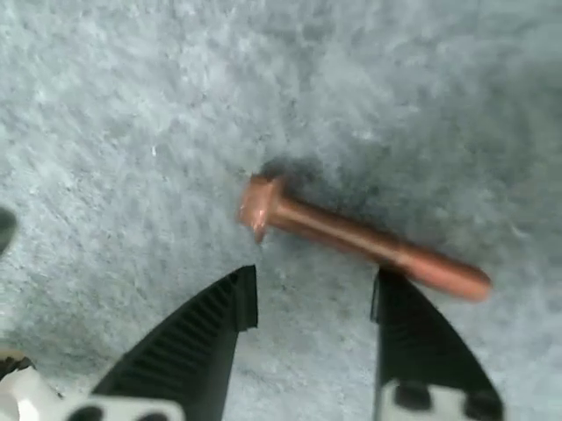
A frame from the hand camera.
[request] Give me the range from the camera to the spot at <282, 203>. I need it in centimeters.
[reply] I'd say 11.1 centimeters.
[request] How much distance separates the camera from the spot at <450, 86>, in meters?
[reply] Maybe 0.092 meters.
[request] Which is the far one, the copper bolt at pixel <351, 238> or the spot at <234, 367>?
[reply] Probably the spot at <234, 367>.
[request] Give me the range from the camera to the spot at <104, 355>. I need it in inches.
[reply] Somewhere near 7.6 inches.
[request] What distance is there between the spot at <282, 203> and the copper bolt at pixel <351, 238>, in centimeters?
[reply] Close to 2.2 centimeters.
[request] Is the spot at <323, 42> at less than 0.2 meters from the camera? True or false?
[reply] true
